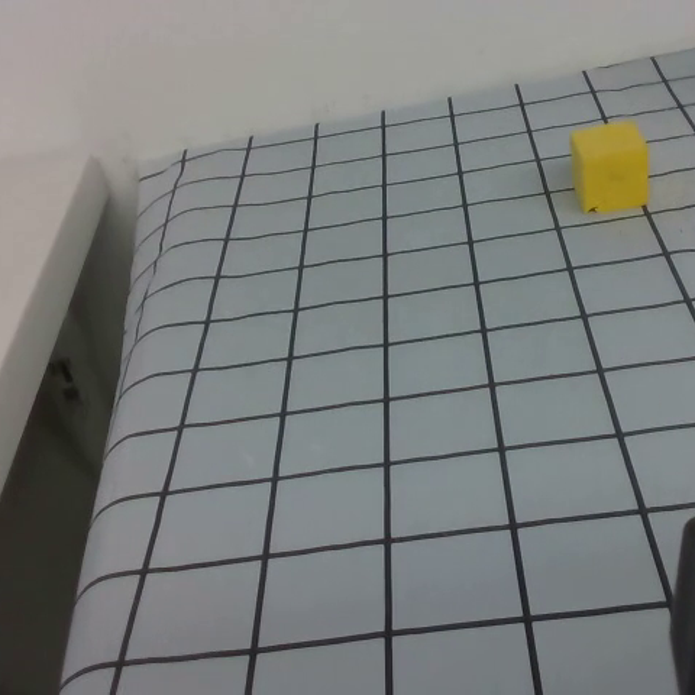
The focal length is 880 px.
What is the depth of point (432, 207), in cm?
52.4
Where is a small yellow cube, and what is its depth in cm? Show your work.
Position in the image: (607, 152)
Endpoints: (607, 125), (613, 211)
Apparent size = sqrt((613 - 607)^2 + (211 - 125)^2) = 86 px
True size: about 4.6 cm
Depth = focal length * true size / apparent size = 880 * 4.6 / 86 = 47.1 cm
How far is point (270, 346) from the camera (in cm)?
44.2
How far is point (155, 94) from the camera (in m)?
0.64
